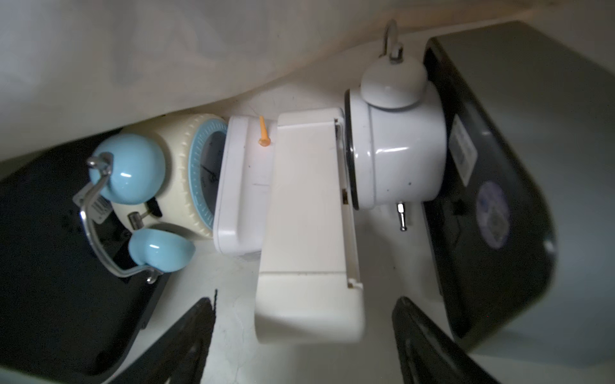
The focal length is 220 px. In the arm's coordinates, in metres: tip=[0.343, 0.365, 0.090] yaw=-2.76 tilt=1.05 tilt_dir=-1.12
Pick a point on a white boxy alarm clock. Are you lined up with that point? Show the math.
White boxy alarm clock: pixel (306, 215)
Spot straight below the gripper: (305, 313)
Gap right in the picture ≈ 0.002 m
Gap up in the picture ≈ 0.038 m
Picture right, in the arm's axes = (cos(yaw), sin(yaw)) = (cos(-2.76), sin(-2.76)) = (-0.928, -0.372)
Picture up, in the arm's axes = (-sin(yaw), cos(yaw)) = (0.372, -0.928)
Move = gap right * picture right + gap up * picture up = 0.002 * (-0.928, -0.372) + 0.038 * (0.372, -0.928) = (0.012, -0.036) m
New position = tip + move = (0.343, 0.365) + (0.012, -0.036) = (0.355, 0.329) m
Distance to move = sqrt(0.012^2 + (-0.036)^2) = 0.038 m
Lined up (within 0.02 m)? 0.038 >= 0.02, so no
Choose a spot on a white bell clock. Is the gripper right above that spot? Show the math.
White bell clock: pixel (396, 156)
Spot straight below the gripper: (305, 313)
Gap right in the picture ≈ 0.049 m
Gap up in the picture ≈ 0.065 m
Picture right, in the arm's axes = (cos(yaw), sin(yaw)) = (cos(-2.76), sin(-2.76)) = (-0.928, -0.372)
Picture up, in the arm's axes = (-sin(yaw), cos(yaw)) = (0.372, -0.928)
Move = gap right * picture right + gap up * picture up = 0.049 * (-0.928, -0.372) + 0.065 * (0.372, -0.928) = (-0.021, -0.079) m
New position = tip + move = (0.343, 0.365) + (-0.021, -0.079) = (0.322, 0.286) m
Distance to move = sqrt((-0.021)^2 + (-0.079)^2) = 0.082 m
Lined up (within 0.02 m)? 0.082 >= 0.02, so no
